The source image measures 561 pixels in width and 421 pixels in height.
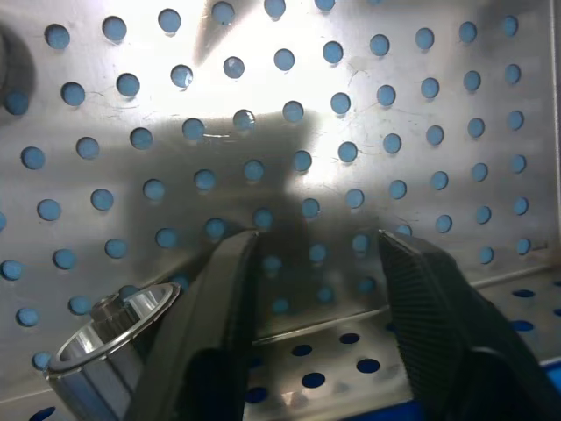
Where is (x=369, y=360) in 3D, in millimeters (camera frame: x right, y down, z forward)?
(26, 43, 101)

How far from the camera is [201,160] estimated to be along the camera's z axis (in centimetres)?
10.5

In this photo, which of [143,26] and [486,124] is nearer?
[143,26]

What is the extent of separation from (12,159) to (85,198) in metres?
0.022

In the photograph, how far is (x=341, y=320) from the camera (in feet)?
0.388

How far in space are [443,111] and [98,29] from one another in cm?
11.0

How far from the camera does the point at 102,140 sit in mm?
99

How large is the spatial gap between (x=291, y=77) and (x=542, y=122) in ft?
0.305

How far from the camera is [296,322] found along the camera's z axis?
0.119 meters

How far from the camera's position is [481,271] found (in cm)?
12.6

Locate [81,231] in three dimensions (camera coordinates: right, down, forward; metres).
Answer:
(-0.061, 0.005, 0.102)

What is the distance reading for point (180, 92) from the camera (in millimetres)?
101

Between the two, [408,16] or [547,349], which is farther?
[408,16]

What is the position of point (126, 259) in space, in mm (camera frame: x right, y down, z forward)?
(-48, 14, 105)

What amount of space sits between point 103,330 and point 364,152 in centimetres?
9.5

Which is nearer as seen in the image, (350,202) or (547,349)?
(547,349)

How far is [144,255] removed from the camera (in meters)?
0.106

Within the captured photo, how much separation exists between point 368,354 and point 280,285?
0.115 ft

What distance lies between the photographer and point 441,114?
115mm

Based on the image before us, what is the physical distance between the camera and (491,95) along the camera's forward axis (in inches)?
4.61

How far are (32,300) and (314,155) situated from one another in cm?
9.8
